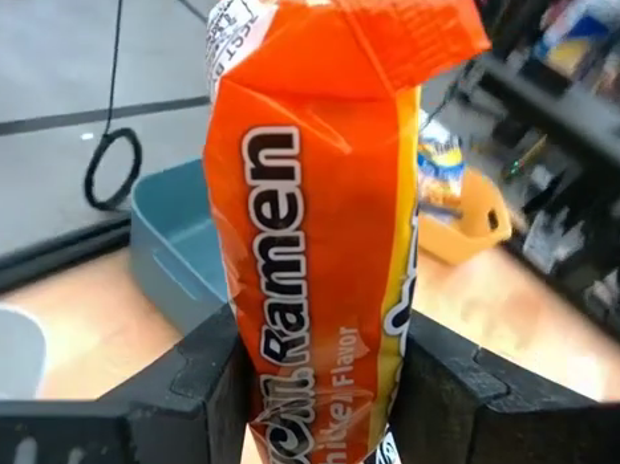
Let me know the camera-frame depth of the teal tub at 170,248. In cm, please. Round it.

28 cm.

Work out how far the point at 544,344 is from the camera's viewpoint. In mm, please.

559 mm.

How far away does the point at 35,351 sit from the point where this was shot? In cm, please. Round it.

25 cm.

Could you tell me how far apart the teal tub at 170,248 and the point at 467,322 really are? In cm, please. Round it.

37 cm.

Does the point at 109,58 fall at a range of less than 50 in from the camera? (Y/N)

N.

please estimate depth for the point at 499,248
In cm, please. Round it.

68 cm.

